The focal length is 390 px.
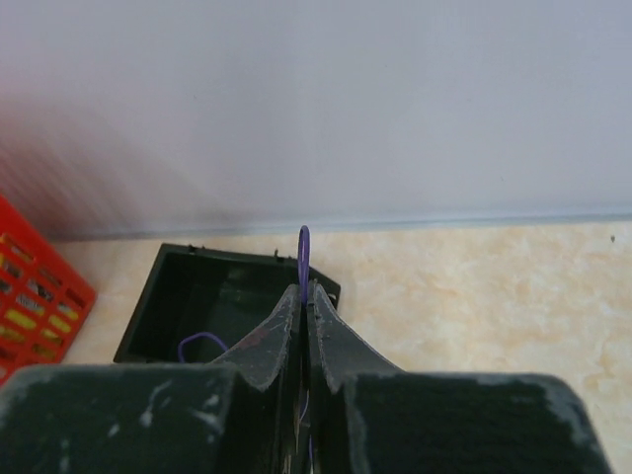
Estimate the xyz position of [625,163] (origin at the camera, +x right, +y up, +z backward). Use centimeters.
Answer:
(31.3, 7.8, -38.6)

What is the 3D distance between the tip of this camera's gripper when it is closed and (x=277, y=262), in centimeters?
22.1

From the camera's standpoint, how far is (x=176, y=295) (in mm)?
399

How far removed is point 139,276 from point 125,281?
1.7 centimetres

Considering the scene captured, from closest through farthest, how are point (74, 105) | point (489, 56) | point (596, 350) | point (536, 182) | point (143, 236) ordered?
point (489, 56), point (74, 105), point (596, 350), point (536, 182), point (143, 236)

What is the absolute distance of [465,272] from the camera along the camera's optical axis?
42.9cm

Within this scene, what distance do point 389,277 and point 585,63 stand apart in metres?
0.257

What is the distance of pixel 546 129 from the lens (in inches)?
13.85

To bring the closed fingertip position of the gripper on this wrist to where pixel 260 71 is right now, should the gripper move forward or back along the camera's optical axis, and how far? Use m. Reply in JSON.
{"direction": "forward", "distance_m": 0.156}

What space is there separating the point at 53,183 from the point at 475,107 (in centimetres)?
44.6

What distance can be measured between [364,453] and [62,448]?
2.4cm

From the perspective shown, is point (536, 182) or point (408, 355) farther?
point (536, 182)

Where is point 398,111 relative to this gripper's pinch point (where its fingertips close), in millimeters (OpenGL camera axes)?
(76, 133, -188)

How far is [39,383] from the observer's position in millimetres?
33

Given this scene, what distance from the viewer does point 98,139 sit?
373 mm

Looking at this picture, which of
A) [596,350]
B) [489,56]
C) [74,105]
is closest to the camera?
[489,56]

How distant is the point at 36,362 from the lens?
0.370 m

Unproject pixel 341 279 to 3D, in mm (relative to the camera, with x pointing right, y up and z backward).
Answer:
(29, -45, -437)

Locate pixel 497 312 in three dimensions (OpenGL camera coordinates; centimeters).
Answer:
(19.0, -7.6, -40.2)

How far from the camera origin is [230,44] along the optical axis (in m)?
0.286

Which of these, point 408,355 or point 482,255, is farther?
point 482,255

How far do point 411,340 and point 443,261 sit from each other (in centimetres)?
10.1

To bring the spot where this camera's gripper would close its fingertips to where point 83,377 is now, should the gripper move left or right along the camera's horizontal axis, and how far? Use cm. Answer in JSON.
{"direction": "left", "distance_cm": 1.6}

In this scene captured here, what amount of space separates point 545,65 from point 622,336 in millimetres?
276

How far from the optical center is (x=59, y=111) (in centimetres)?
34.2

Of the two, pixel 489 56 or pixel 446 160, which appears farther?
pixel 446 160

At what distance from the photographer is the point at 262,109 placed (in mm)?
337
